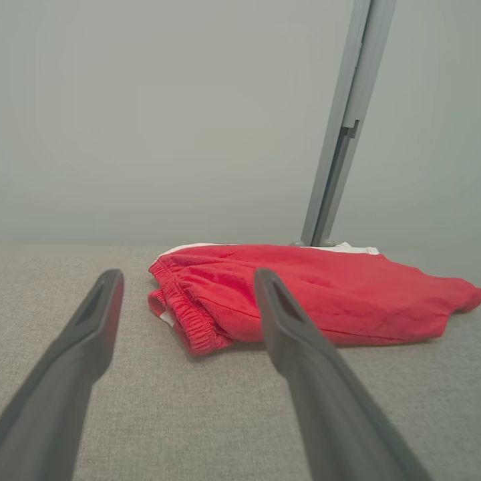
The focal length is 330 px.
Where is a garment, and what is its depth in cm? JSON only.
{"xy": [355, 297], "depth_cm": 26.0}
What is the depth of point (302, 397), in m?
0.070
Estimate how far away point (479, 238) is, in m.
0.772
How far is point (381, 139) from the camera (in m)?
0.663
